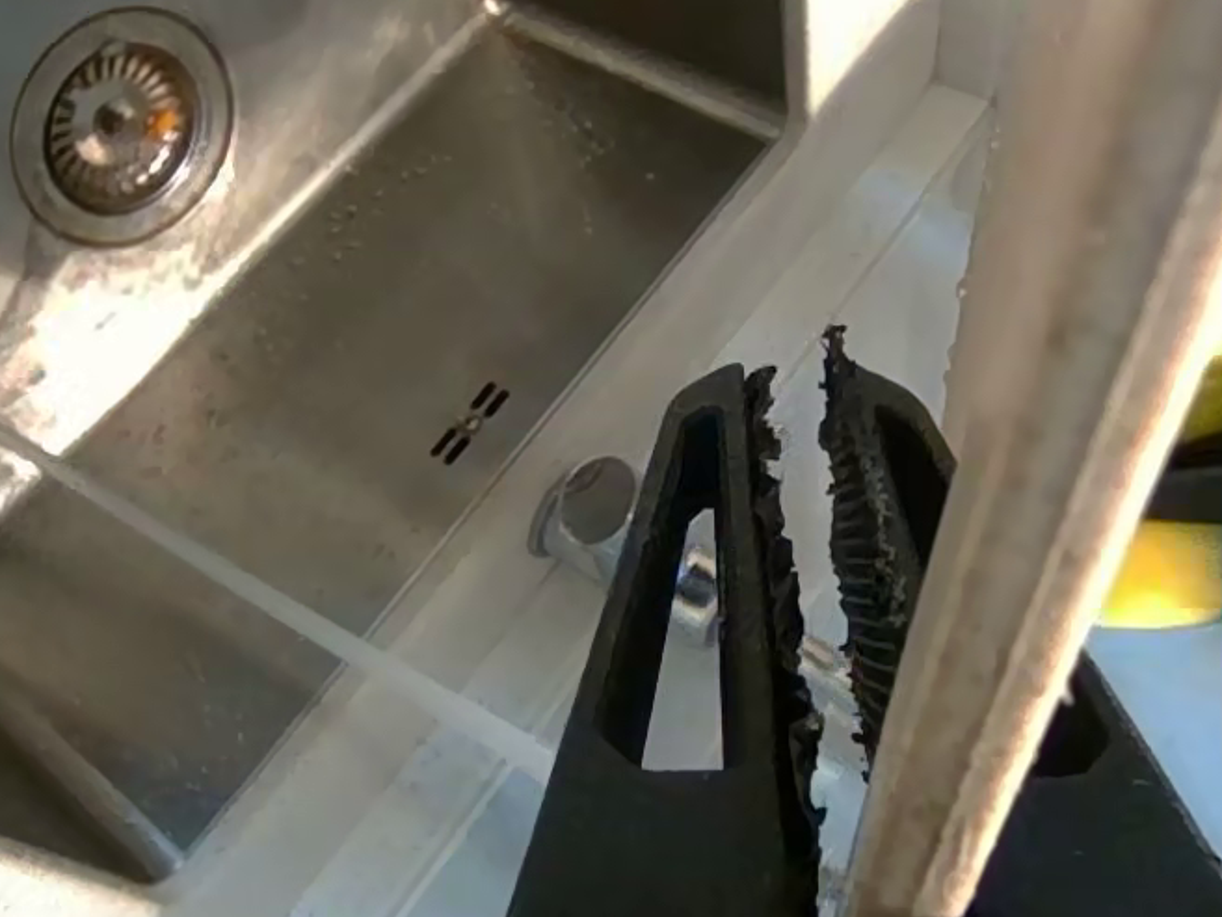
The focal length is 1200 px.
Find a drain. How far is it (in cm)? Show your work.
Position in the image: (118, 140)
Edge pixels: (36, 212), (206, 42)
Apparent span = sqrt((206 - 36)^2 + (212 - 42)^2) = 240 px
Actual span ≈ 11.5 cm
Depth = focal length * actual span / apparent span = 1200 * 11.5 / 240 = 57.5 cm
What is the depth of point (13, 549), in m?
0.589
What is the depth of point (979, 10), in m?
0.761
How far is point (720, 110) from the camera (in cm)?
69.2
